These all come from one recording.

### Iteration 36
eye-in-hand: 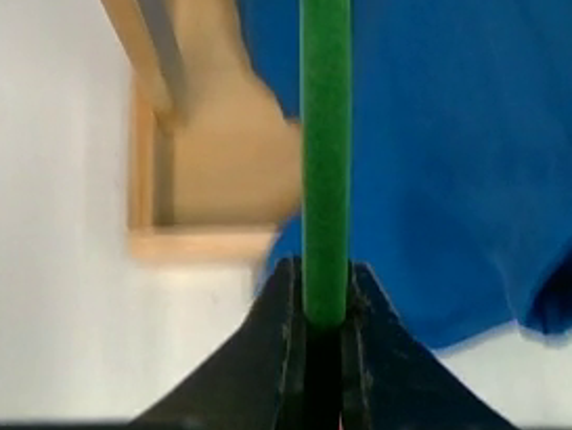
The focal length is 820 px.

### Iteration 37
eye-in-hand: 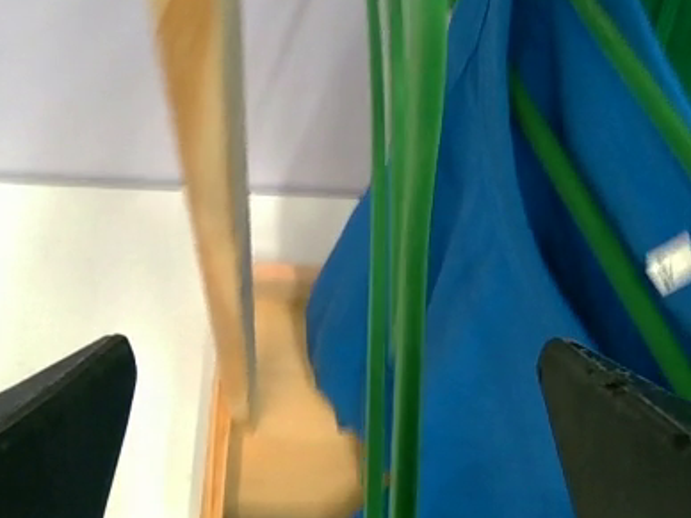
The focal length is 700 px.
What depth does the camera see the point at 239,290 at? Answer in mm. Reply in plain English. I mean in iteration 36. 577mm or so.

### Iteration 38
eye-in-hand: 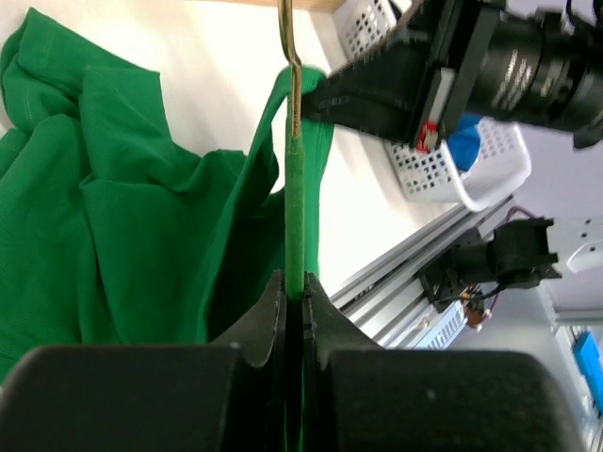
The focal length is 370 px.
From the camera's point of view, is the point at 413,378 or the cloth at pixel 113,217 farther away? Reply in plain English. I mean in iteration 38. My answer is the cloth at pixel 113,217.
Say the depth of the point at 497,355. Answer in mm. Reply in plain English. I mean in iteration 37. The point at 497,355 sits about 342mm away.
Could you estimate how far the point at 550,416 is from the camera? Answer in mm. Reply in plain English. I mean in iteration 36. The camera is 559mm from the point at 550,416.
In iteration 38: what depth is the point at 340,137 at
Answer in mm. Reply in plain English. 491mm from the camera.
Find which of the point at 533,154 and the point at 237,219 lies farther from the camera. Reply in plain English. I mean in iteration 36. The point at 237,219 lies farther out.
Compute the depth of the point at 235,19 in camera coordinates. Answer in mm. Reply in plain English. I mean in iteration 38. I'd estimate 423mm.
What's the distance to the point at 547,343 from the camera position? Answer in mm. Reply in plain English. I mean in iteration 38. The depth is 734mm.
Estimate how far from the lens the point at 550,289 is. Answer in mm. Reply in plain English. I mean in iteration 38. 789mm, roughly.
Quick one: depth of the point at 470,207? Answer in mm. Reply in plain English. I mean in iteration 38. I'd say 460mm.
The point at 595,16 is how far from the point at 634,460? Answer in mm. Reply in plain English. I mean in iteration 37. It comes to 187mm.
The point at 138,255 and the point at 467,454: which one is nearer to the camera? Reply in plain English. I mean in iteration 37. Pretty sure it's the point at 467,454.
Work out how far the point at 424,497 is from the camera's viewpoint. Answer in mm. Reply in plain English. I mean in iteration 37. 465mm or so.
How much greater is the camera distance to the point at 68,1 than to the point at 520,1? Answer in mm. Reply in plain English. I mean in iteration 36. That's about 353mm.
